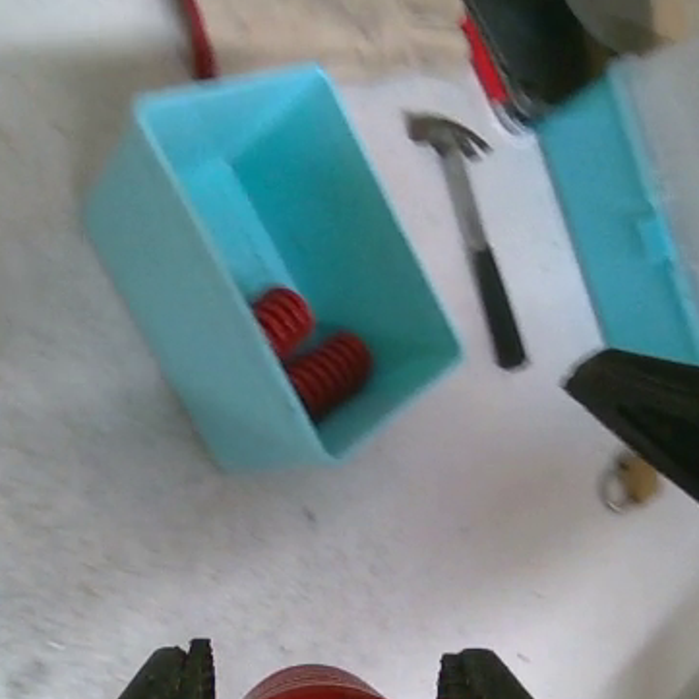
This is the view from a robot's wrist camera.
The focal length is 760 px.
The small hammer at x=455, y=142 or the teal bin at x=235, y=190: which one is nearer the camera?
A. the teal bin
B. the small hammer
A
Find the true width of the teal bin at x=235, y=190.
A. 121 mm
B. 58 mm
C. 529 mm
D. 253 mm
A
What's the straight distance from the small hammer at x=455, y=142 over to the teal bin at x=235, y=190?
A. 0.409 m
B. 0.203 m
B
